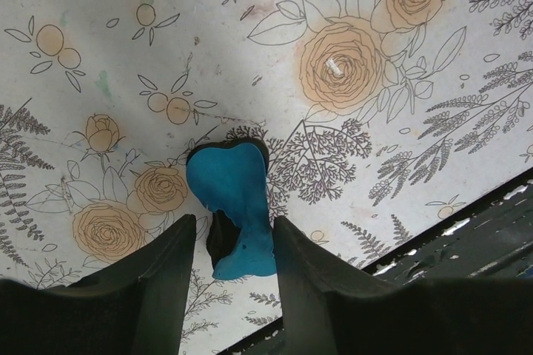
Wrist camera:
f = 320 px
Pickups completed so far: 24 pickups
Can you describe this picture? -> Two dark gripper fingers are positioned around a blue and black object on a pale surface printed with flowers and leaves.
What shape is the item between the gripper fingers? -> It is an elongated shape with rounded ends and a narrower middle.
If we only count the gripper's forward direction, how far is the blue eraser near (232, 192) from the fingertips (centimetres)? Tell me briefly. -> The blue eraser near (232, 192): 0.8 cm.
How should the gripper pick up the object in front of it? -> Close the fingers gently on its two long sides and lift it straight up.
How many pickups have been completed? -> 24 pickups have been completed so far.
